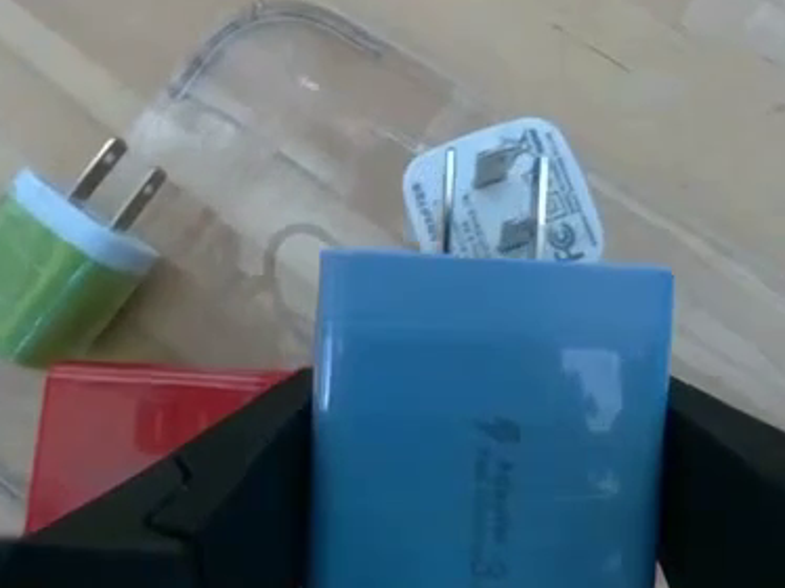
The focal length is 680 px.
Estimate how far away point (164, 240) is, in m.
0.17
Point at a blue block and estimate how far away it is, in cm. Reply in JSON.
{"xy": [488, 454], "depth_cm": 8.1}
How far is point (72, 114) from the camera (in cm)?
17.9
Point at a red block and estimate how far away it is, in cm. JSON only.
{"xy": [137, 439], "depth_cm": 13.6}
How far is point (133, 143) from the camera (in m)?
0.18
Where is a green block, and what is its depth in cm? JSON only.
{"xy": [43, 274], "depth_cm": 14.0}
